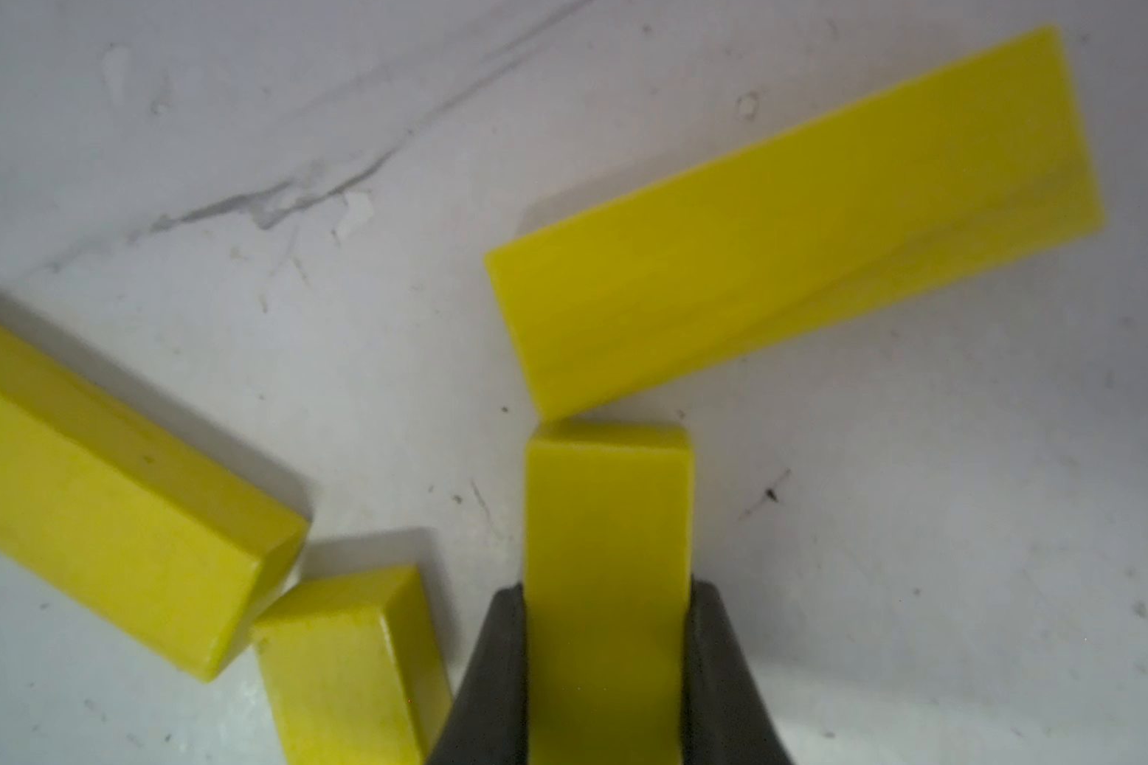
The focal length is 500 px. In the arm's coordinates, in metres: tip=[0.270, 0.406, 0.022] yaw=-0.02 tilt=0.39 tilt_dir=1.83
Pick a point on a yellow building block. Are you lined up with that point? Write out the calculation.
Yellow building block: pixel (606, 476)
Going straight down, the gripper lands at: (604, 619)
Offset right in the picture ≈ 0.002 m
Offset up in the picture ≈ 0.032 m
Picture right, in the arm's axes = (cos(yaw), sin(yaw)) = (cos(-0.02), sin(-0.02)) = (1.000, -0.020)
Picture up, in the arm's axes = (-sin(yaw), cos(yaw)) = (0.020, 1.000)
Move = offset right × picture right + offset up × picture up = 0.002 × (1.000, -0.020) + 0.032 × (0.020, 1.000) = (0.003, 0.032) m
Target = tip + move = (0.270, 0.406) + (0.003, 0.032) = (0.273, 0.438) m
Distance to move = √(0.003² + 0.032²) = 0.032 m
Lined up (within 0.02 m)? 0.032 ≥ 0.02, so no
